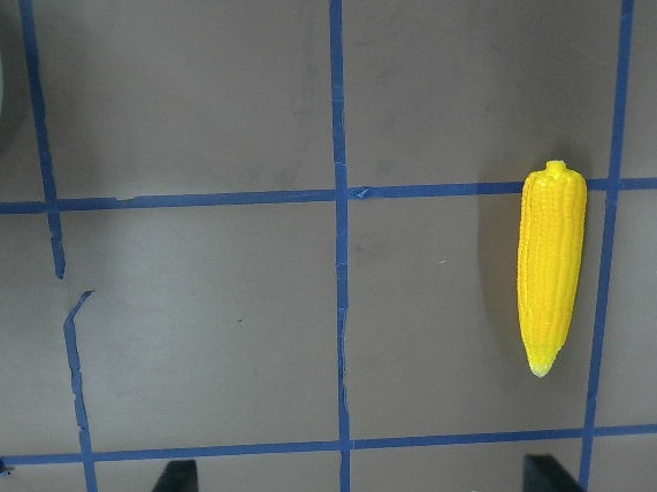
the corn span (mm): 188
